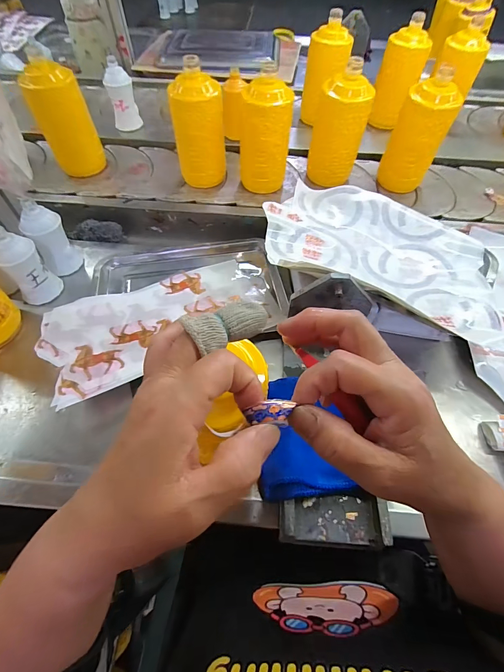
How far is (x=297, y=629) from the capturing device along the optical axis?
0.777 feet

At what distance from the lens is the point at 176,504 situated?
0.137 meters

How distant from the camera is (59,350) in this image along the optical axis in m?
0.411

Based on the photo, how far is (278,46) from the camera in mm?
922

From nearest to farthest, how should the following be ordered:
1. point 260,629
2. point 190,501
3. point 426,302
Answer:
point 190,501 → point 260,629 → point 426,302

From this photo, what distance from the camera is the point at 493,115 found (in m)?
0.818

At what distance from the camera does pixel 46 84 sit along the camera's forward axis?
1.696ft

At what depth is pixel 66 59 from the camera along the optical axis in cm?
95.0

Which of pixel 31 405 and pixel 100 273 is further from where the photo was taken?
pixel 100 273

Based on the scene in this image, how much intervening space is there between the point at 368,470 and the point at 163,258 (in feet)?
1.559

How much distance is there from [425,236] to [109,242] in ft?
1.802

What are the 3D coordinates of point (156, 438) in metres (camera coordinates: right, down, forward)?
(-0.044, 0.047, 0.144)

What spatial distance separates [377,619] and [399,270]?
41.3cm

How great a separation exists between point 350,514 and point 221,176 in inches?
23.84

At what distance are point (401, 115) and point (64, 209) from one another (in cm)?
61.6

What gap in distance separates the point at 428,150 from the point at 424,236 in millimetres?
180

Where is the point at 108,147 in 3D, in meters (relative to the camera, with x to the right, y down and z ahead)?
(-0.308, -0.406, 0.676)

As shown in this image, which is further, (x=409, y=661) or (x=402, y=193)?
(x=402, y=193)

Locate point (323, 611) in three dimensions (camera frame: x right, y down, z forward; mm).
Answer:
(59, 227, 259)

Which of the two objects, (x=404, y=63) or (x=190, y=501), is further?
(x=404, y=63)

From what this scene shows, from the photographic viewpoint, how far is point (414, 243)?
0.506 metres

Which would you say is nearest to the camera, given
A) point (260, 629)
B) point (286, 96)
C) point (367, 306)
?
point (260, 629)

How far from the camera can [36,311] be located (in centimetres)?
48.5
